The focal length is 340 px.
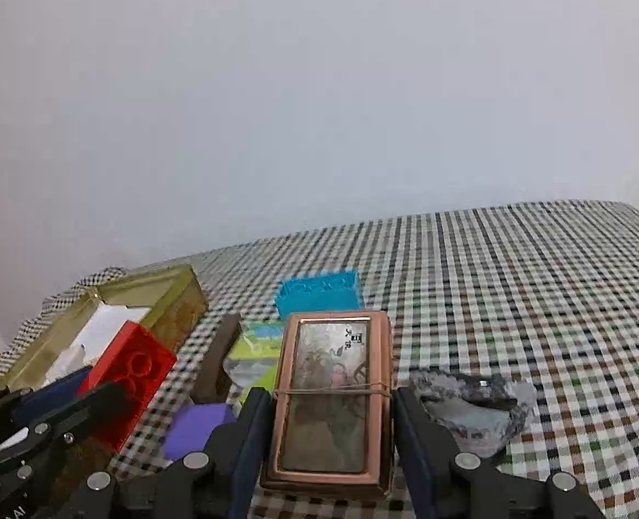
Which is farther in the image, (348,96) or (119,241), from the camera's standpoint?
(119,241)

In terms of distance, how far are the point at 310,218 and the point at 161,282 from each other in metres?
0.258

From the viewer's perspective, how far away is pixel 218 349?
0.863 feet

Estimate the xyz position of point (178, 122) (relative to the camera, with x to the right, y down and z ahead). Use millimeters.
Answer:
(-236, -240, 519)

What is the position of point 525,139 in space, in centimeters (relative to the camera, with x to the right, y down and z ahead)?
(30.5, -19.2, 43.0)

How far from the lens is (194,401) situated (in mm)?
224

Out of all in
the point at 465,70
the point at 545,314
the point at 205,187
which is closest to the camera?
the point at 545,314

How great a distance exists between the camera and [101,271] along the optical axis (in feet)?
2.269

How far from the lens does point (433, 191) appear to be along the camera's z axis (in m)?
0.499

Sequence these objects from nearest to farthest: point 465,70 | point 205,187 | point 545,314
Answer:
point 545,314, point 465,70, point 205,187

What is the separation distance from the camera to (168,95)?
498 mm

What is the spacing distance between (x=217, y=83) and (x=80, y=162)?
0.354m

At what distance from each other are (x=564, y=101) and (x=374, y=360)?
1.719ft

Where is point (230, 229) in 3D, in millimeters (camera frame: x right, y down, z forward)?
(-155, -54, 592)

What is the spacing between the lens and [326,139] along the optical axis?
49.7cm

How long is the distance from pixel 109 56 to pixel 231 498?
0.701 metres

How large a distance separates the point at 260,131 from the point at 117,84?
11.94 inches

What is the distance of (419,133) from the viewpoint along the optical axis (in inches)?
18.36

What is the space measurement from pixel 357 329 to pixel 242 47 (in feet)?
1.615

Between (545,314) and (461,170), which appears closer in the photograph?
(545,314)

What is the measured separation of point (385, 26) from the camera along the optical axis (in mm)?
404

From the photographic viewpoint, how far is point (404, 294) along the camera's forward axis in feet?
1.049

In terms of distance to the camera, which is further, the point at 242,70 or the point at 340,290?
the point at 242,70
